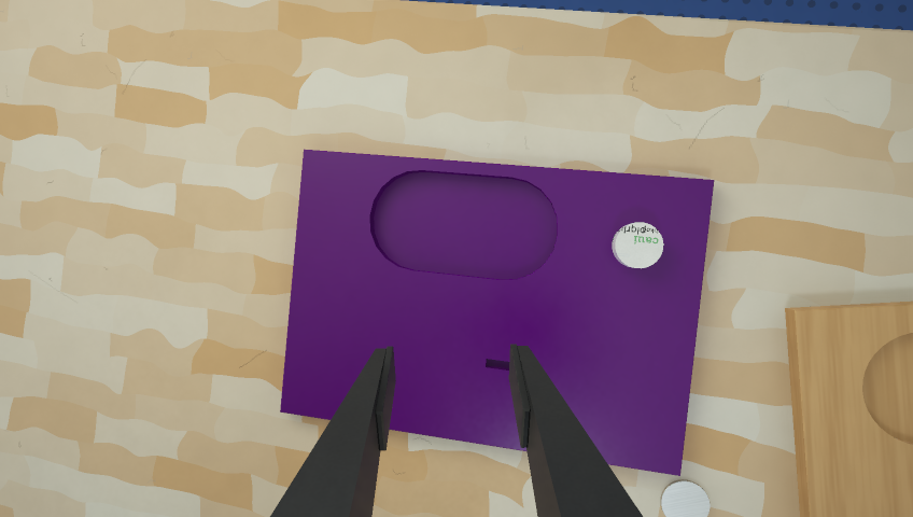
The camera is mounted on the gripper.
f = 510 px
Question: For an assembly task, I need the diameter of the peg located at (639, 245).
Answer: Around 22 mm

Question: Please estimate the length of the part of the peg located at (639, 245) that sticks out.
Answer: Around 11 mm

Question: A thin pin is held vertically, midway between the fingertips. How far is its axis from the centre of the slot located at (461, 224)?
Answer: Around 48 mm

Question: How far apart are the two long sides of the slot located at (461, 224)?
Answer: Around 53 mm

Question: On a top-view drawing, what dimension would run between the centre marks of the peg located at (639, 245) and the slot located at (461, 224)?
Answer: Around 87 mm

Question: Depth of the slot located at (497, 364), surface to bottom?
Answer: Around 4 mm

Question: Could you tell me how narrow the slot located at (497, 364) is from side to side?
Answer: Around 5 mm

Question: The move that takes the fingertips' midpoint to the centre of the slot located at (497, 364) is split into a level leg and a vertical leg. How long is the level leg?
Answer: Around 27 mm

